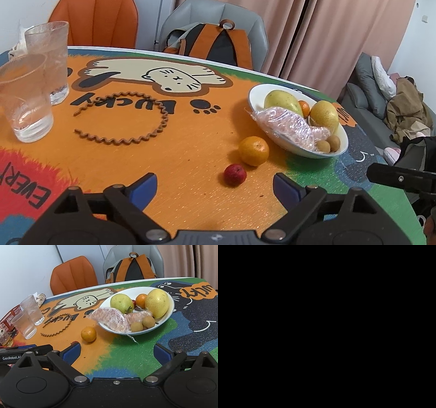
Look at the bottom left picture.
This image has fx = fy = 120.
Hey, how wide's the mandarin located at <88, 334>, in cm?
4.0 cm
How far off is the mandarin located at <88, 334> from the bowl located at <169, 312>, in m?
0.198 m
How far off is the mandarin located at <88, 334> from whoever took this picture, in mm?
284 mm
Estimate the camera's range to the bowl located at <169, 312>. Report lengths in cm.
25.8 cm
